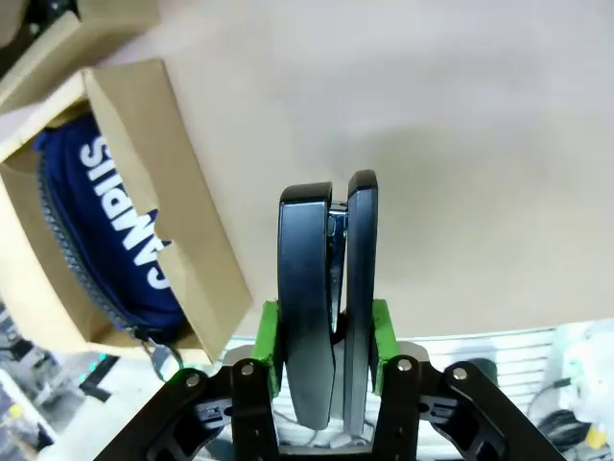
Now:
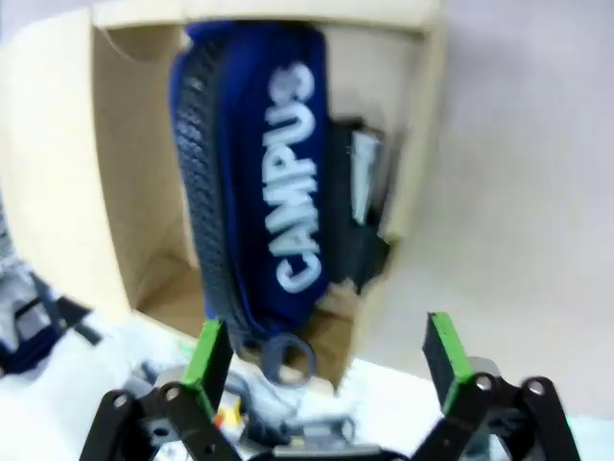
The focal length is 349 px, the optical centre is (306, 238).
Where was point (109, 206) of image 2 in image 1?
[45, 271]
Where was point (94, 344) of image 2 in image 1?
[104, 401]
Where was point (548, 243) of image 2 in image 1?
[330, 162]
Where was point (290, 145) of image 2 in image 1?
[117, 186]
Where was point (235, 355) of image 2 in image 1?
[142, 348]
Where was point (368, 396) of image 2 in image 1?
hidden
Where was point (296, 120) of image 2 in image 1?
[114, 170]
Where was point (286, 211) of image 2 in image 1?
[134, 231]
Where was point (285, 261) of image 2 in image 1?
[153, 268]
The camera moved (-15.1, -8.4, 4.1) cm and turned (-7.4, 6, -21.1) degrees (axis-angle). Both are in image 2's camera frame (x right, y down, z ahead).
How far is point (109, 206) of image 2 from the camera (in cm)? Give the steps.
Same point in image 1: (45, 271)
Lens distortion: too large to triangulate
Estimated depth ≈ 21.5 cm
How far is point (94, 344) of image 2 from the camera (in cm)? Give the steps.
Same point in image 1: (104, 401)
Lens distortion: too large to triangulate
Estimated depth ≈ 40.8 cm
